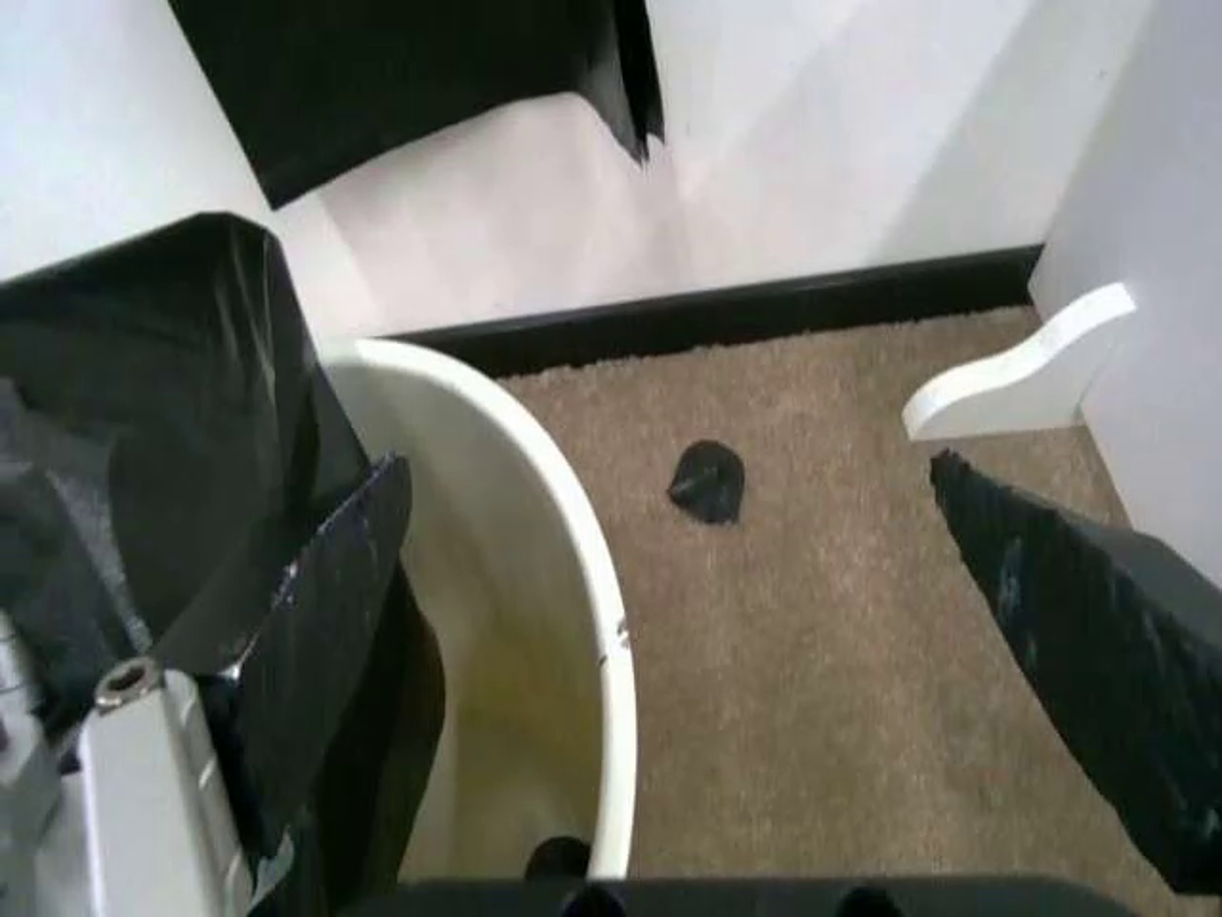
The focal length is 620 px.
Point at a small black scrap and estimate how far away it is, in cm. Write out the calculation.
Location: (707, 488)
Opposite edges: (675, 475), (743, 488)
Size in the image = √((743 - 675)² + (488 - 475)²) = 69 px
Real size ≈ 5.9 cm
Depth = focal length · real size / size in the image = 620 · 5.9 / 69 = 53.0 cm
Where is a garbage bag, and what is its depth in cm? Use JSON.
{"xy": [325, 85], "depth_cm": 39.7}
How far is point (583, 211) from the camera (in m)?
0.506
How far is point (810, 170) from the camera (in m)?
0.493
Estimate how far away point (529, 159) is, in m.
0.474
